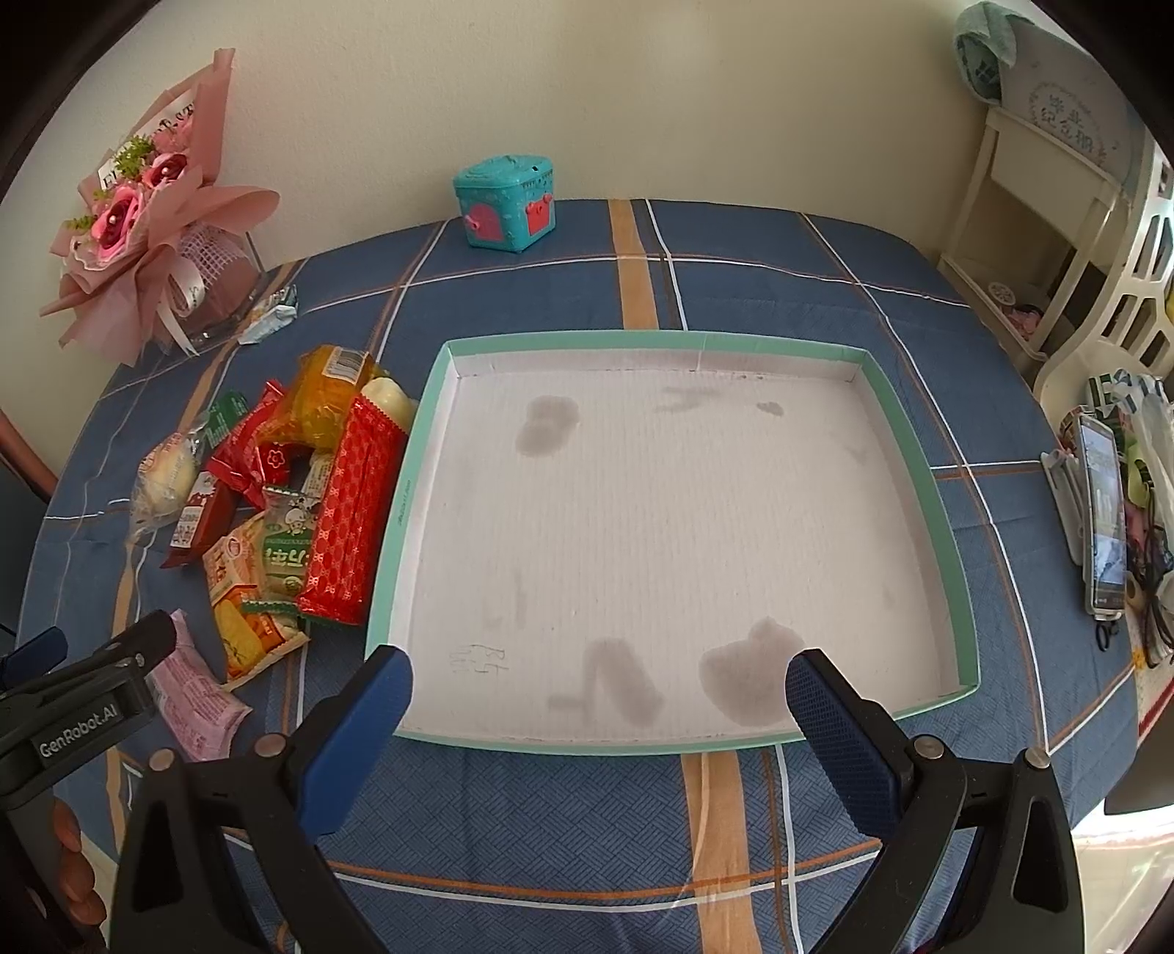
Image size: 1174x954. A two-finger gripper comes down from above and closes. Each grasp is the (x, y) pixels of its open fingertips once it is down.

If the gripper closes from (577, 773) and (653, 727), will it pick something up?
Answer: No

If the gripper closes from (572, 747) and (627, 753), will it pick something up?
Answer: No

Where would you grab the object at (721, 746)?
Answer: [[591, 721], [591, 779]]

